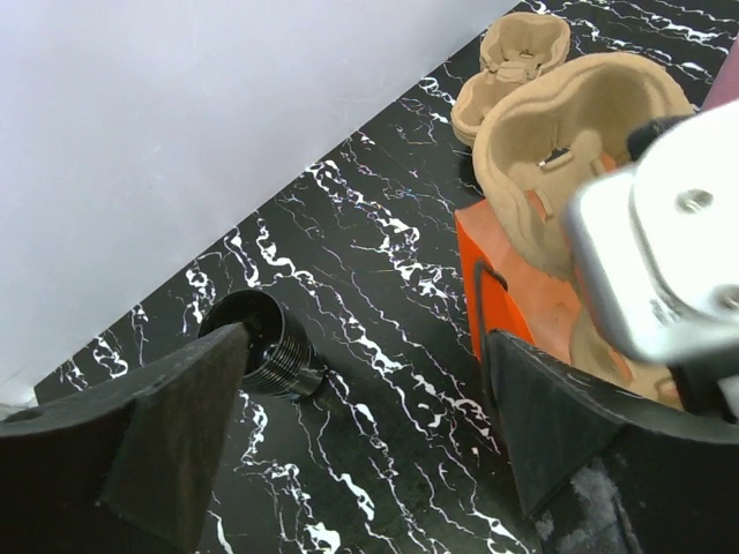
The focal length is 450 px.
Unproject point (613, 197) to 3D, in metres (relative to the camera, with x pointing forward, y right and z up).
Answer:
(0.093, 0.050, 0.017)

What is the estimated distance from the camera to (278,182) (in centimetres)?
66.0

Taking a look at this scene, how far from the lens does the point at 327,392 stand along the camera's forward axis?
0.513 m

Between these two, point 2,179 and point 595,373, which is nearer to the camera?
point 595,373

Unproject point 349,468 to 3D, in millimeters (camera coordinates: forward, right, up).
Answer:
(471, -23, -196)

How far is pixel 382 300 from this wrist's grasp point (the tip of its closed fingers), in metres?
0.398

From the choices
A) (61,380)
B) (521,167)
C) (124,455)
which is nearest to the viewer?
(124,455)

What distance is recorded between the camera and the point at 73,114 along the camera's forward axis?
0.437 m

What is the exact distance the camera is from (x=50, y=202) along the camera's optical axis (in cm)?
47.6

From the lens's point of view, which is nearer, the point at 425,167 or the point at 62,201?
the point at 62,201

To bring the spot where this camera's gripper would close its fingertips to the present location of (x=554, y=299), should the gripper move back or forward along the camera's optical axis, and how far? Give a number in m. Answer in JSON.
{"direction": "forward", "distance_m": 0.080}

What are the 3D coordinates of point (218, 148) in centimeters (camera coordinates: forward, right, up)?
(56.1, -19.1, 16.6)

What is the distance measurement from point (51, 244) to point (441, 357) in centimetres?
45.9

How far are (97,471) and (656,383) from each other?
26.5 cm

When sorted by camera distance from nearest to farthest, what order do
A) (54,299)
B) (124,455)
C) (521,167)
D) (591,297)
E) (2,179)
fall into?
(124,455)
(591,297)
(521,167)
(2,179)
(54,299)

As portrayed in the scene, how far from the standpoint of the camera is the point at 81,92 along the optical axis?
1.407 feet

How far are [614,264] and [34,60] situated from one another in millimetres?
496

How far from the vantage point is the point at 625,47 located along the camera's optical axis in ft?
2.051

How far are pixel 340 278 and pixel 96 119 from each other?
314 mm

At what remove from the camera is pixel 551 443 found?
0.098 m

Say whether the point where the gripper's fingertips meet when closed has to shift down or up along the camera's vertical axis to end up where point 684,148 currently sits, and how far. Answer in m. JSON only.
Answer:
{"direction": "up", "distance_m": 0.045}

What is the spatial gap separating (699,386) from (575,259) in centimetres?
3.6

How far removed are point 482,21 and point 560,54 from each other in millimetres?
199

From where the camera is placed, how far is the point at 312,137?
64.3 centimetres

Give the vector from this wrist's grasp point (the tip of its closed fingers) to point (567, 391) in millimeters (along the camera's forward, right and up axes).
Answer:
(-58, 42, -3)

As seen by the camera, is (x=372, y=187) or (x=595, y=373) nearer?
(x=595, y=373)

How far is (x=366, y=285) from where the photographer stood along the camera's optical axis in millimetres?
562
